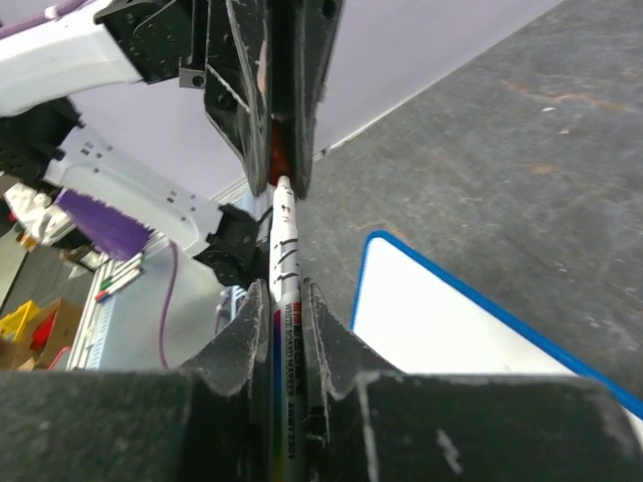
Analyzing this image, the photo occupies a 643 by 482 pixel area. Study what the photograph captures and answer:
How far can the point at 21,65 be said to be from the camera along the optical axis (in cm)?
33.7

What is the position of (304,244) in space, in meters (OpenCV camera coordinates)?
(-0.027, 0.005, 0.668)

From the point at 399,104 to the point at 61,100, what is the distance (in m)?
0.551

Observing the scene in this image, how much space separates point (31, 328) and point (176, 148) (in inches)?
107.93

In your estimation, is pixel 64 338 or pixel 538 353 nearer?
pixel 538 353

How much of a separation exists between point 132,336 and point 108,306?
0.166 metres

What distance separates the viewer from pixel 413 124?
2.237 feet

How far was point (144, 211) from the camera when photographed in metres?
0.488

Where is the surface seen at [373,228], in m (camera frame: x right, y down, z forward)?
(0.070, -0.017, 0.604)

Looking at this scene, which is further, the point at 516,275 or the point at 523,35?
the point at 523,35

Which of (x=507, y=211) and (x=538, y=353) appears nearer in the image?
(x=538, y=353)

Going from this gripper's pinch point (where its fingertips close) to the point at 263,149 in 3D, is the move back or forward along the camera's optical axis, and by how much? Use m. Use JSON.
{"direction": "forward", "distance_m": 0.021}

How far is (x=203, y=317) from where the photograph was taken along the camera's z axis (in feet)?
2.302

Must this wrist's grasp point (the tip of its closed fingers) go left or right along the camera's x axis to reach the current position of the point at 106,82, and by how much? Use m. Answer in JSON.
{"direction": "left", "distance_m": 0.163}

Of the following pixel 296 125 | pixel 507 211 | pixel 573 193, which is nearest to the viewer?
pixel 296 125

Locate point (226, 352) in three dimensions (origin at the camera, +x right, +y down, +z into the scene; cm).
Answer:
(-1.9, 2.2, 8.3)

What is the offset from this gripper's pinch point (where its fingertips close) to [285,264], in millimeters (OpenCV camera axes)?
(-1, -9, -6)

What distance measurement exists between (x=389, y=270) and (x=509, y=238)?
0.664 feet

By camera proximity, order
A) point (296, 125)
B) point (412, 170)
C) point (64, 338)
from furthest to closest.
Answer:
point (64, 338)
point (412, 170)
point (296, 125)

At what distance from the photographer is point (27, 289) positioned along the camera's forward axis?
395.2 centimetres

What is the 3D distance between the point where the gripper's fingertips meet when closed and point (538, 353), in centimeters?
16.8

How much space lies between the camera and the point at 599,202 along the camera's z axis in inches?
17.63

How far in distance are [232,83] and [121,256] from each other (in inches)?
33.45

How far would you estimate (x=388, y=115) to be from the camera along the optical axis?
73.0cm

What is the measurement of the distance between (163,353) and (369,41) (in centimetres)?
61.9

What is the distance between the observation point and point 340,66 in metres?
0.734

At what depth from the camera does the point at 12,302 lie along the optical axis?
400.2cm
